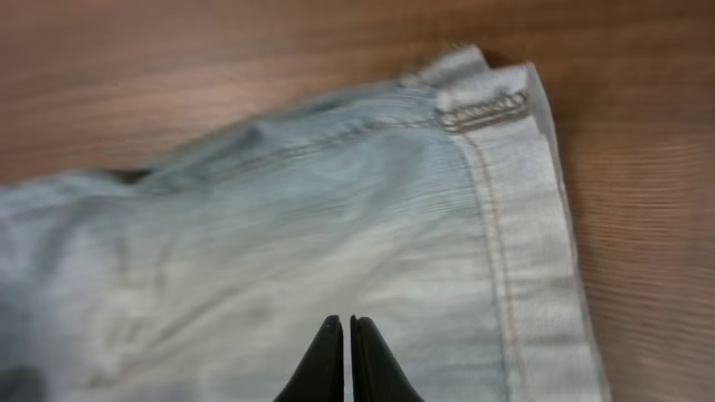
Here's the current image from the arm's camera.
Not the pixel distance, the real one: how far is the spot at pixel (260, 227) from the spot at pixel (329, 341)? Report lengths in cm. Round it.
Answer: 16 centimetres
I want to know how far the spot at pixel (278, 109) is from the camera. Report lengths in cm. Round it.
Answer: 21 centimetres
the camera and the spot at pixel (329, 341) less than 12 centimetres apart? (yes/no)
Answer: yes
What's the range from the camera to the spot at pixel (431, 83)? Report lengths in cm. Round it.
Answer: 17 centimetres
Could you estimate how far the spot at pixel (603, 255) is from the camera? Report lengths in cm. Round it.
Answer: 16 centimetres
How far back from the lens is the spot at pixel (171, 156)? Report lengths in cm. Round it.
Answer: 24 centimetres
